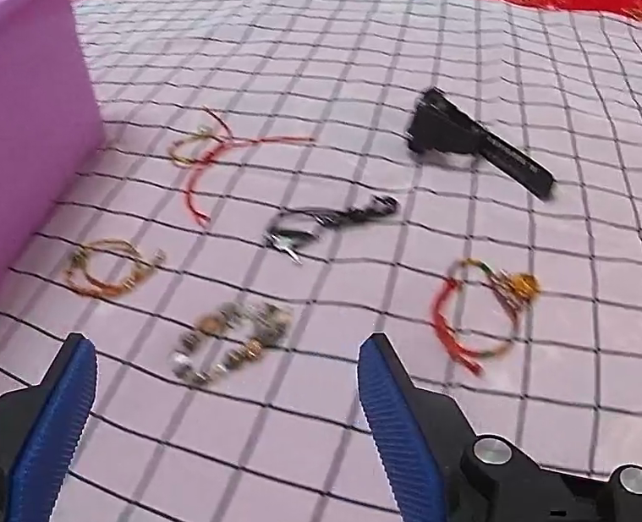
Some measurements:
> Estimate depth: point column 582, row 375. Roughly is fine.
28 centimeters.
> I want to know how far point column 86, row 254 is from the camera. Roughly is fine.
36 centimeters.
> Between point column 568, row 74 and the black watch at column 474, row 149, what's closest to the camera?
The black watch at column 474, row 149.
> Is point column 511, row 337 nearer to the camera than point column 34, row 208, or the other way round?
Point column 511, row 337.
> Could you work out the distance between the black watch at column 474, row 149 and point column 520, row 158? Roughly is fine.
4 centimeters.
> Tell me the distance from the camera to point column 520, row 158. Roughly is fine.
40 centimeters.
> Is point column 474, row 157 less than 20 centimeters out from the lens?
No.
